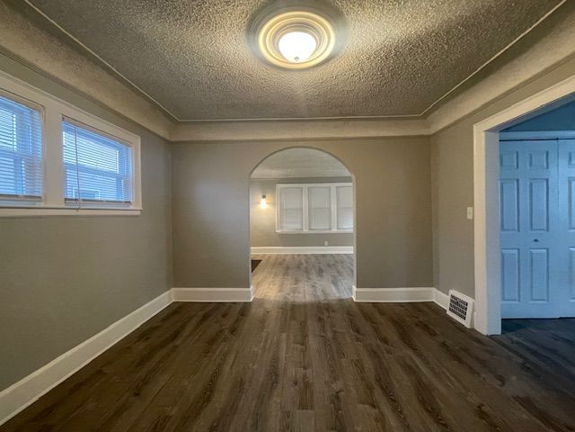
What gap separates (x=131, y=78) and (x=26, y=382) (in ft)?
7.77

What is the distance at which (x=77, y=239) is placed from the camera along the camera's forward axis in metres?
1.99

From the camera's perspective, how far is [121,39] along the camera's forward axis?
1653mm

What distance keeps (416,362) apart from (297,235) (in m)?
6.09

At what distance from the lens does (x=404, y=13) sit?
1.45 metres

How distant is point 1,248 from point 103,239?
769 mm

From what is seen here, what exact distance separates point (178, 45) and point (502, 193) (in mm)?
3445

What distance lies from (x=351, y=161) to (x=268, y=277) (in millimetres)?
2842

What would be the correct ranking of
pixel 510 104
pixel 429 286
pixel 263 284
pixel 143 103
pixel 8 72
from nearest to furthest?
1. pixel 8 72
2. pixel 510 104
3. pixel 143 103
4. pixel 429 286
5. pixel 263 284

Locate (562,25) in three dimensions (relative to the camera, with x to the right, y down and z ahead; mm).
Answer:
(1754, -1210, 1560)

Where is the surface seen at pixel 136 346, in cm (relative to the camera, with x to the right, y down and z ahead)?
(-143, 122, 231)

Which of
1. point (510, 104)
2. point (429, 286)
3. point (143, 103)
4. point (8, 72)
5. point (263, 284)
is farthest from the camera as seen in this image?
point (263, 284)

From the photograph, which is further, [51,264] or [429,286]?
[429,286]

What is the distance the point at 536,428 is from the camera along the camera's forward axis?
1.40 meters

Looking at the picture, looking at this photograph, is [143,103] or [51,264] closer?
[51,264]

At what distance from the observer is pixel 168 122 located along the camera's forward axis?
127 inches

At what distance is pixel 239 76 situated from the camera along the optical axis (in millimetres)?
2131

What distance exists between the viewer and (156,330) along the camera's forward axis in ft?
8.55

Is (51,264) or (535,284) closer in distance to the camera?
(51,264)

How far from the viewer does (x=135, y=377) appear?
187 centimetres

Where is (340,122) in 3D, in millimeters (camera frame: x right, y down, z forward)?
(691, -1222, 3217)

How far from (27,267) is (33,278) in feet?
0.29

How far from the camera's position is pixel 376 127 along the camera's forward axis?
10.7 feet
